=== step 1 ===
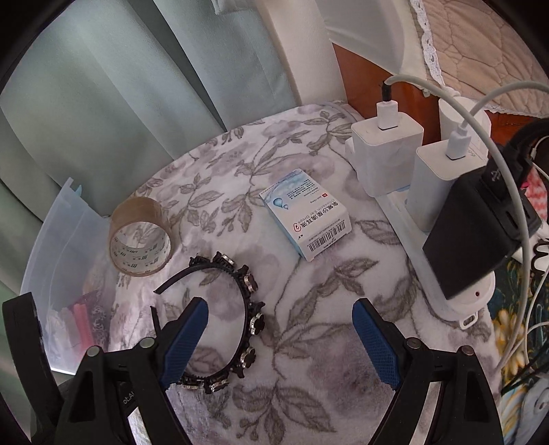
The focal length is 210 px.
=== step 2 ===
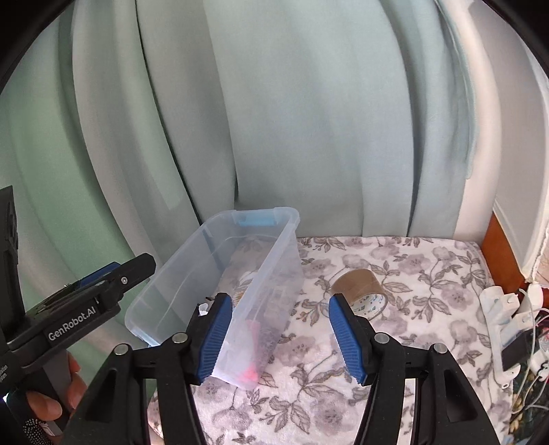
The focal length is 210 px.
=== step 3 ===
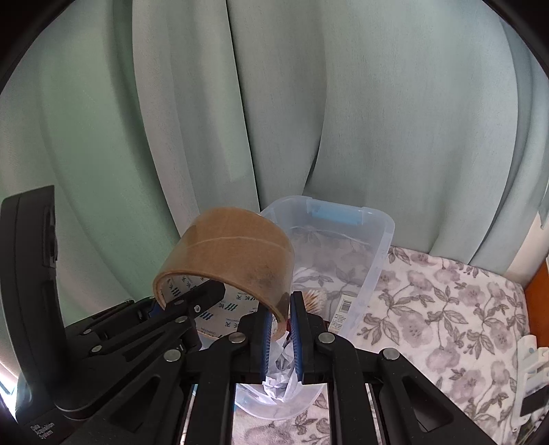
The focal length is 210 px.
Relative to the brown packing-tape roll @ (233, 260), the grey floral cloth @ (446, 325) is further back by 16.6 cm.
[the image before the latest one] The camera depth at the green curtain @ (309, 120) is 32.1 cm.
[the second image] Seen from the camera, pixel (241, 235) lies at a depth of 45.6 cm.
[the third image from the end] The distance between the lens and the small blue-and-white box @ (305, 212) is 15.9 cm.
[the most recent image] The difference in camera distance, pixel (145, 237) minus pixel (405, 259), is -8.4 cm.
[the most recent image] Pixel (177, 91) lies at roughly 21.9 cm from the camera.
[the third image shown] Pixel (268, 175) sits 38.9 cm from the camera.
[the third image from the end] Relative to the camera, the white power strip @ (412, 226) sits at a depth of 12.3 cm.
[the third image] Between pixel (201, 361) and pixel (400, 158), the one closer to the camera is pixel (201, 361).
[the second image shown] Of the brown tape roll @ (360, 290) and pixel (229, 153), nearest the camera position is the brown tape roll @ (360, 290).
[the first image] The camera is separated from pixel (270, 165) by 24.7 cm.
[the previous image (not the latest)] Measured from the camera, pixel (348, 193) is 41.3 cm away.
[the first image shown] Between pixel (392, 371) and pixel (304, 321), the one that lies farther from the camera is pixel (304, 321).
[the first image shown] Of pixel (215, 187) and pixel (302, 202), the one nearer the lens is pixel (302, 202).
